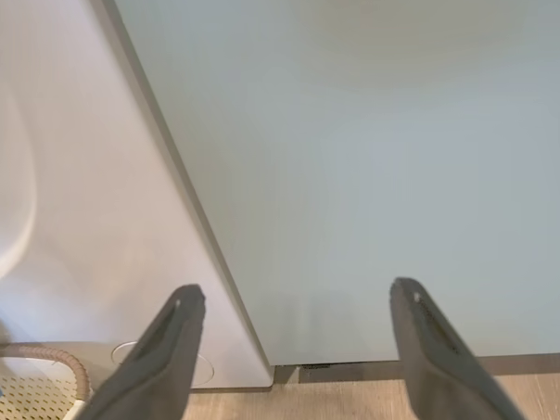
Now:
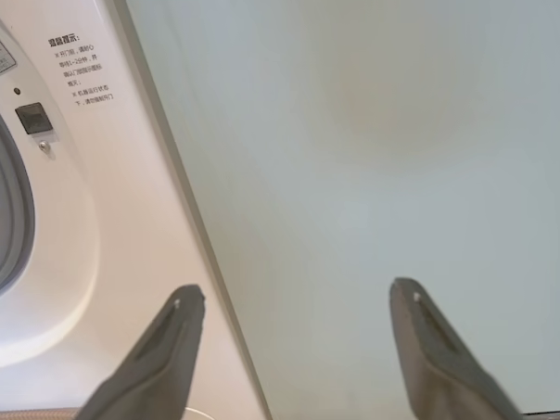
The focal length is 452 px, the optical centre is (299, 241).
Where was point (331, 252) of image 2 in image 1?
[340, 166]
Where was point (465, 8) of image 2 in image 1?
out of view
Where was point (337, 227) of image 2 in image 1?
[349, 132]
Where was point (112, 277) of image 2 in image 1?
[56, 197]
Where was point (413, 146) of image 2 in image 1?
[469, 10]
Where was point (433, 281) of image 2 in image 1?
[471, 205]
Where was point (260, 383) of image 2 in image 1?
[250, 318]
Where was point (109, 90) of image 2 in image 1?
out of view
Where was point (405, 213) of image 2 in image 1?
[446, 113]
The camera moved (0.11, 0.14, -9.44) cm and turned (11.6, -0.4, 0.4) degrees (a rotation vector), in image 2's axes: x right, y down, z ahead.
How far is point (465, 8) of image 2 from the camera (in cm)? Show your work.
Match in image 1: out of view, so can't triangulate
Depth by eye ≈ 27.7 cm
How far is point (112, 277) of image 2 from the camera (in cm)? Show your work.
Match in image 1: (56, 197)
Lens distortion: small
Without the rotation = (56, 197) rotated by (-11.6, 0.4, -0.4) degrees = (60, 291)
Shift in x = 60 - 112 = -52 px
Pixels from centre = 60 - 299 = -239 px
Depth = (focal length × move right - pixels from centre × move ahead) / shift = (452 × 0.11 - (-239) × (-9.44)) / (-52) = (49.72 - 2256.16) / (-52) = -2206.44 / (-52) = 42.4 cm
